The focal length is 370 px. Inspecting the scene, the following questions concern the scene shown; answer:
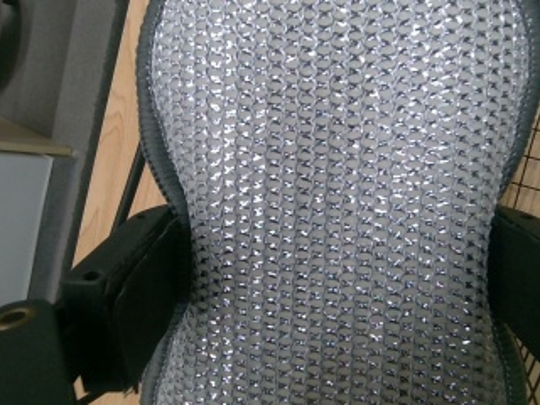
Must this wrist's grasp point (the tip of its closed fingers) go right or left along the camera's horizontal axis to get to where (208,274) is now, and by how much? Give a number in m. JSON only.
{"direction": "left", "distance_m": 0.029}

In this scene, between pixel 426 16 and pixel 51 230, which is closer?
pixel 426 16

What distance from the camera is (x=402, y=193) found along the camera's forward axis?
7.5 centimetres

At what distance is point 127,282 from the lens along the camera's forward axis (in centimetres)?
6.6

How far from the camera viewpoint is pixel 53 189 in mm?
1295

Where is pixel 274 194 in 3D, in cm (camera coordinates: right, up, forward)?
(0.1, 0.2, 7.8)

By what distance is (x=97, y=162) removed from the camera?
1.042 ft

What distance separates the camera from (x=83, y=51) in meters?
1.233

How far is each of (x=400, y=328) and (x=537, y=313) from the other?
0.085 ft

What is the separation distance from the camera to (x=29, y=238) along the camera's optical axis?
1.306m

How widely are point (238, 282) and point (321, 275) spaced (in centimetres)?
1.8

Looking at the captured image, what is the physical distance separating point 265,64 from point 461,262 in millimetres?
59

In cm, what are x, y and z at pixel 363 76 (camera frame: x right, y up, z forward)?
(1.9, 2.5, 7.3)

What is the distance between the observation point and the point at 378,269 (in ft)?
0.254

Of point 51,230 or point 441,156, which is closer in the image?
point 441,156

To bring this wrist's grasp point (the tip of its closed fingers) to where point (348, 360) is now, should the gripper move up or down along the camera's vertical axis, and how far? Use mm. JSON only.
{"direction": "down", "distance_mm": 27}

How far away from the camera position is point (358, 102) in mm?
74

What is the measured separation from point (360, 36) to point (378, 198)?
0.109 feet

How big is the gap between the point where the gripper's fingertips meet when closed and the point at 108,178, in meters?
0.251

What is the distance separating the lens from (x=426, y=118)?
0.073 meters

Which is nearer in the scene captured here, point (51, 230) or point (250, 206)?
point (250, 206)

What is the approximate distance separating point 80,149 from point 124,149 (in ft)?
3.587

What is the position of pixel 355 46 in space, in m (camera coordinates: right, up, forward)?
(0.017, 0.032, 0.073)

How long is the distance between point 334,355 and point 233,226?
3.6cm

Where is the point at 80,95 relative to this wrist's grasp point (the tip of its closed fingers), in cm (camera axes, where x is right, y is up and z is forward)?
(-64.6, 36.4, 113.5)
